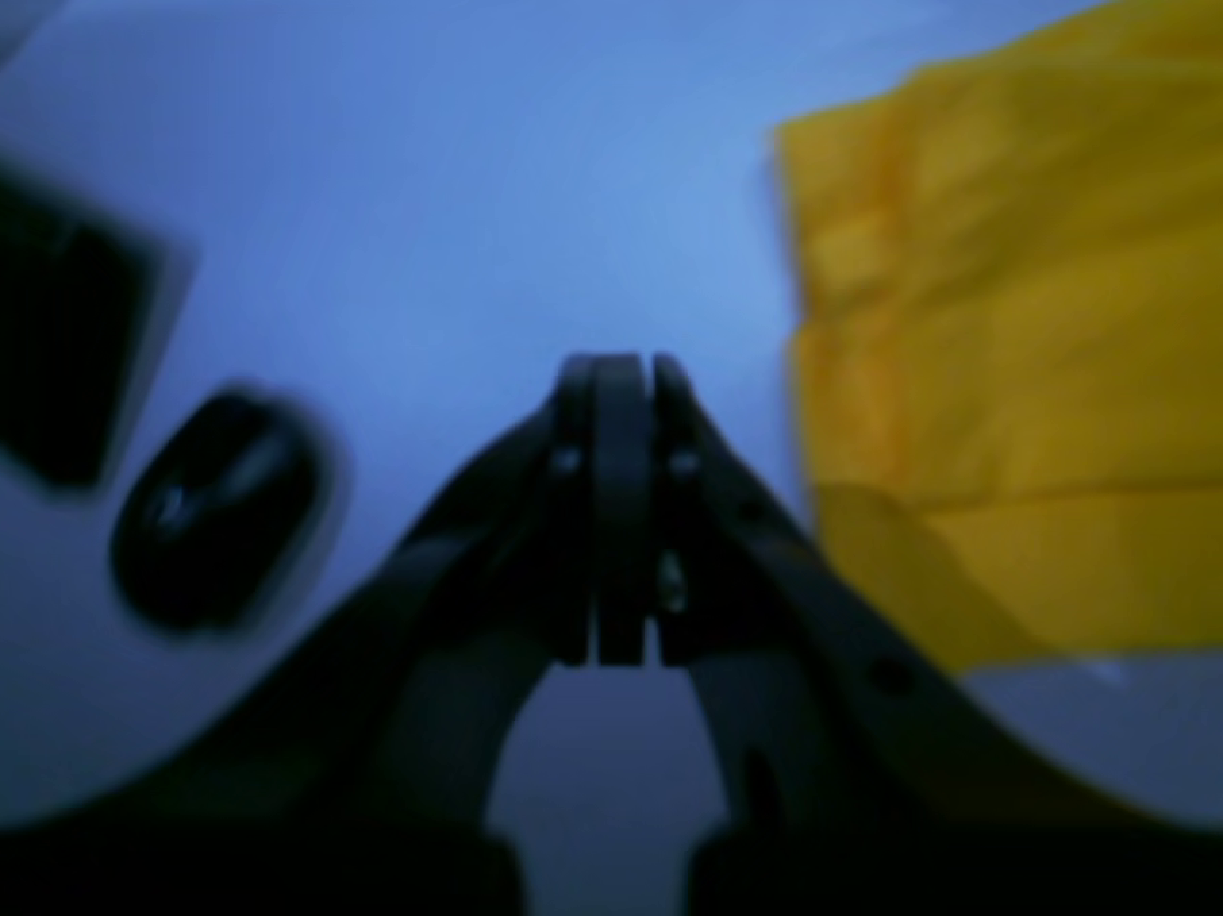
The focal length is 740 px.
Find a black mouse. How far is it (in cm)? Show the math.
Pixel: (226, 492)
Edge pixels: (145, 616), (287, 407)
Apparent size = √((287 − 145)² + (616 − 407)²) = 253 px
Actual size ≈ 9.4 cm
Distance = focal length × actual size / apparent size = 740 × 9.4 / 253 = 27.5 cm
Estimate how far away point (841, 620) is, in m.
0.071
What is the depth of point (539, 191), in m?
0.241
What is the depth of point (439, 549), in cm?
8.0
